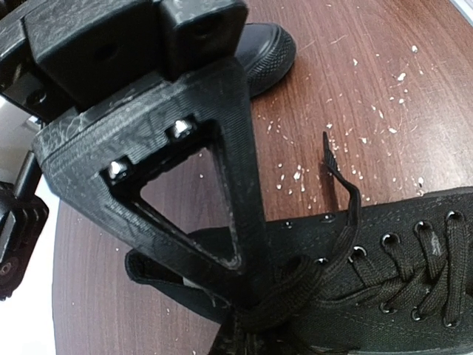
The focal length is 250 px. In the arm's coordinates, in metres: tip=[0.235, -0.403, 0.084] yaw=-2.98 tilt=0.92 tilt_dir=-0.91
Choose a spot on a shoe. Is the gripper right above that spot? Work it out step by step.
Shoe: pixel (264, 53)
Going straight down, the gripper lands at: (303, 297)
Offset right in the image: about -0.002 m
Offset up in the image: about 0.176 m
Image right, in the arm's axes = (cos(yaw), sin(yaw)) = (cos(-2.98), sin(-2.98)) = (-0.987, -0.161)
Image up, in the arm's axes = (-sin(yaw), cos(yaw)) = (0.161, -0.987)
Move = offset right * image right + offset up * image up = -0.002 * (-0.987, -0.161) + 0.176 * (0.161, -0.987) = (0.030, -0.173) m
Goal = tip + move = (0.235, -0.403) + (0.030, -0.173) = (0.265, -0.576) m
Length of the move = sqrt(0.030^2 + (-0.173)^2) = 0.176 m
Lined up (within 0.02 m)? 0.176 >= 0.02, so no
